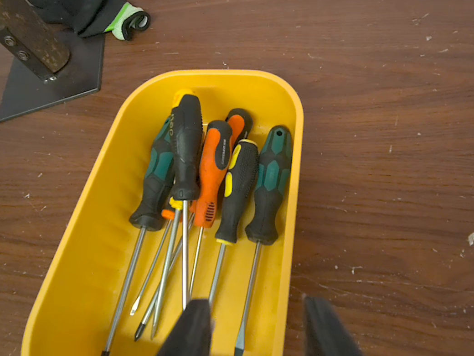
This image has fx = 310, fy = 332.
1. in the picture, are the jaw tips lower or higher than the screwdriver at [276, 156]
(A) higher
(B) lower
B
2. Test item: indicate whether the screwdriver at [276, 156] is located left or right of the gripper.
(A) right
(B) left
A
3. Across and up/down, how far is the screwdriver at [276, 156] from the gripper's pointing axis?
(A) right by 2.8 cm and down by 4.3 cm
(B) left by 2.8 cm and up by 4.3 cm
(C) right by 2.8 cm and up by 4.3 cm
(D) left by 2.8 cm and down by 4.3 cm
A
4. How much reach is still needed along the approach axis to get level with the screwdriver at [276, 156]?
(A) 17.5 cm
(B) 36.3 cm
A
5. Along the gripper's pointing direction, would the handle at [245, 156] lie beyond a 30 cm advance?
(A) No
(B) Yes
A
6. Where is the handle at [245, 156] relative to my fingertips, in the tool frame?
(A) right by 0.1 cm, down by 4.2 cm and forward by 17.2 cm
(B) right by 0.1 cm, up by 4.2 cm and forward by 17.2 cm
A
